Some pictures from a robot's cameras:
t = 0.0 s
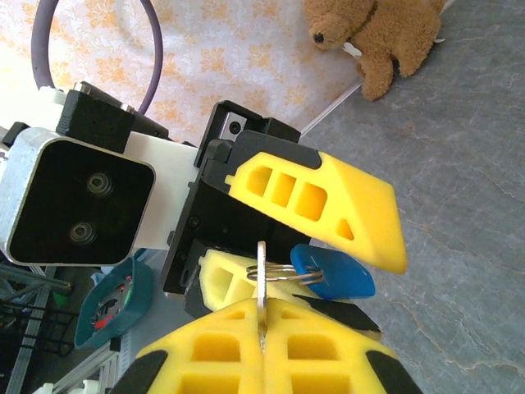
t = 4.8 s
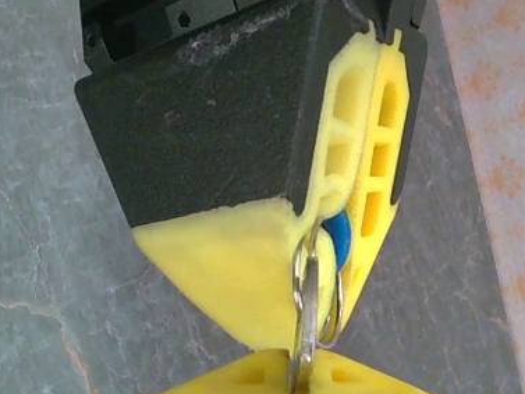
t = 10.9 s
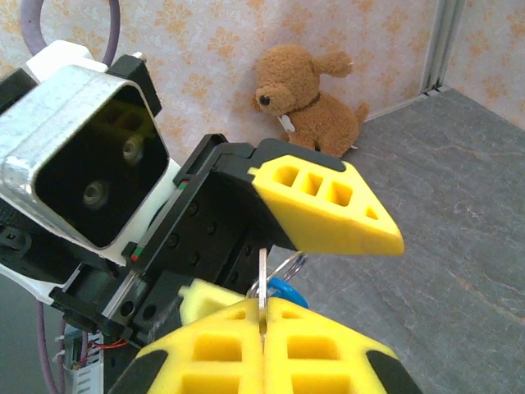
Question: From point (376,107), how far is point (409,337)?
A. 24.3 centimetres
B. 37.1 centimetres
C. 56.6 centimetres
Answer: C

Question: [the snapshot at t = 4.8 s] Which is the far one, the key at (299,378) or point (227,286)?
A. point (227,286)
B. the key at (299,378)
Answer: A

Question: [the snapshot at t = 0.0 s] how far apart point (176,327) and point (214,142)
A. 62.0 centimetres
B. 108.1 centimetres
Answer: A

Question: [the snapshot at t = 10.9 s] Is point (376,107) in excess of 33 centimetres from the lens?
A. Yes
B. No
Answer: A

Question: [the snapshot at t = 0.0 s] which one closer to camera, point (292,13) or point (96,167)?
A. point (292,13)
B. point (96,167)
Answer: B

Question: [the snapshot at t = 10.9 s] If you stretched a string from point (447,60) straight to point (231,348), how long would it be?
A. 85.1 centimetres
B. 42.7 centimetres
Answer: A

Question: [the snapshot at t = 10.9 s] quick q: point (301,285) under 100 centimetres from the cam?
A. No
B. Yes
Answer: B

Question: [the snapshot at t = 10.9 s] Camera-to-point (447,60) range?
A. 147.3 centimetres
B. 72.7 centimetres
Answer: B

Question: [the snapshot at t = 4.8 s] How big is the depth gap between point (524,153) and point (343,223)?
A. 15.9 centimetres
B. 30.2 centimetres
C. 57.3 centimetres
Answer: C

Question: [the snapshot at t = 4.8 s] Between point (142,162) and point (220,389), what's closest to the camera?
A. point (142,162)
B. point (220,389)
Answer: B

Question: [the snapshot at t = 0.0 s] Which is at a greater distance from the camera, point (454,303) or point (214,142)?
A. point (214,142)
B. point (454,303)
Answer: B

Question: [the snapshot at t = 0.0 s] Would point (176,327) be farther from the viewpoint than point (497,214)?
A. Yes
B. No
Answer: A

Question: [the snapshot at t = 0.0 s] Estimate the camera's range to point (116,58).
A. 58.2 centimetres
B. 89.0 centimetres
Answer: A

